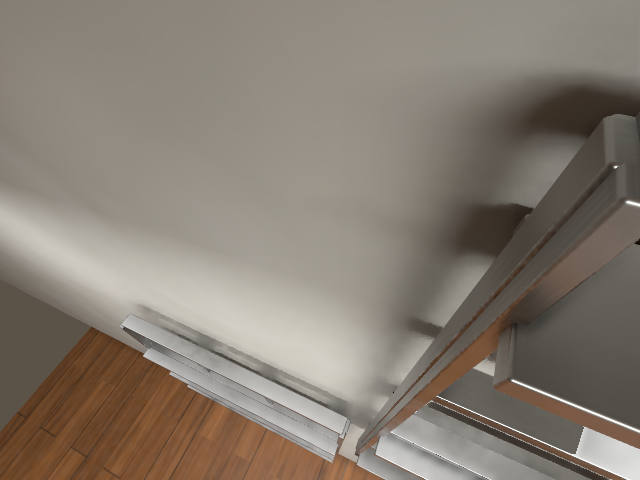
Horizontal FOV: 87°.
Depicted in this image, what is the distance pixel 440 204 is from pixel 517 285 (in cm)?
8.5

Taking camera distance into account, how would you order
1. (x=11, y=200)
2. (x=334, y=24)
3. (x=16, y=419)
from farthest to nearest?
(x=16, y=419) → (x=11, y=200) → (x=334, y=24)

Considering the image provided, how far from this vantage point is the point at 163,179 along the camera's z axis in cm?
32.8

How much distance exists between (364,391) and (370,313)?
33.7 cm

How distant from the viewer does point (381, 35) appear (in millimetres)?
147

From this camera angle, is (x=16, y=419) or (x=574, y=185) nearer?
(x=574, y=185)

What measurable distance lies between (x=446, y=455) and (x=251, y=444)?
1.937 m

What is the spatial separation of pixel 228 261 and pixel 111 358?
8.121 ft

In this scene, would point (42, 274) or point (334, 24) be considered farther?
point (42, 274)

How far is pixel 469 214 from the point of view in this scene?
0.203 metres

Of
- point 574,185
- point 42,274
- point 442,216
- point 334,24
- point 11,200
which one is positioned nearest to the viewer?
point 574,185

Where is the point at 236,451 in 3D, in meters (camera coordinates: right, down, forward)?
(-0.500, 1.265, 2.008)

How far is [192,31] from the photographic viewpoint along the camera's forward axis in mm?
186

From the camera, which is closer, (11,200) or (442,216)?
(442,216)

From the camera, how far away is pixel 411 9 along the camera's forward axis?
13.5cm

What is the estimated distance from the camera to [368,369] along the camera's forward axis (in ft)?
1.700

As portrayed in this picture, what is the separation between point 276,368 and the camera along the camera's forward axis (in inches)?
31.91

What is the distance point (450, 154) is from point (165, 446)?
2470 mm

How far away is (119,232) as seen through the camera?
0.511m

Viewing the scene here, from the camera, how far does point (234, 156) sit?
0.836 feet

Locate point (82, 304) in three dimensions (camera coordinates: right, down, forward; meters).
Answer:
(-1.093, 0.297, 1.545)

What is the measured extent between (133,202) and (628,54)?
437 millimetres

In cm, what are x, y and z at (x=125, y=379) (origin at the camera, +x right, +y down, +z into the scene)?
(-130.8, 93.8, 225.7)
